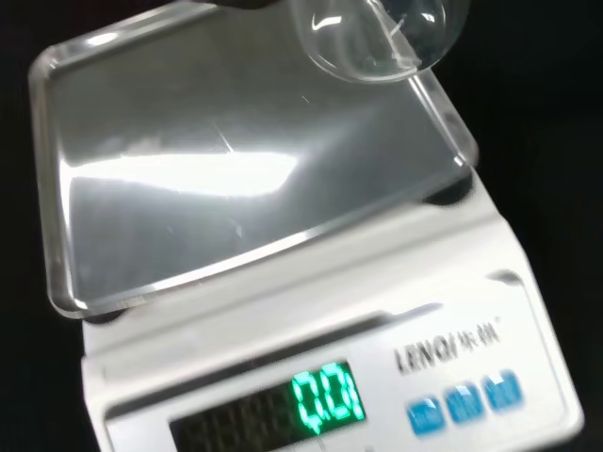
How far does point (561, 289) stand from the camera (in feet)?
0.802

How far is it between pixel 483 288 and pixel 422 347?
0.034m

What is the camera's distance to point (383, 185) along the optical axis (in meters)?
0.246

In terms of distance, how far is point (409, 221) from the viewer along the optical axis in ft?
0.817

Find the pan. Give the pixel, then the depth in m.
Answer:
(236, 170), 0.259 m

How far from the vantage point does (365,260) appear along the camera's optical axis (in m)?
0.244

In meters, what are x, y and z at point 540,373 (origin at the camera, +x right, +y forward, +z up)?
(0.092, 0.227, -0.057)

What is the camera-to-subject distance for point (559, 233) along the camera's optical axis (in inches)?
9.96

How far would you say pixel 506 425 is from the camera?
225 mm

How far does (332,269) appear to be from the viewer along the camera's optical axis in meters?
0.245

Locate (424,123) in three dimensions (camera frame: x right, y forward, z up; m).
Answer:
(0.054, 0.258, 0.046)

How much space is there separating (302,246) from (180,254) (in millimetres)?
52

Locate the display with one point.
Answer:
[325, 399]

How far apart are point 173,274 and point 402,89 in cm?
13.3

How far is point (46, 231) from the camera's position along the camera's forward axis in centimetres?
25.5

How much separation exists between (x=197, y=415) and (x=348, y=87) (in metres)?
0.160
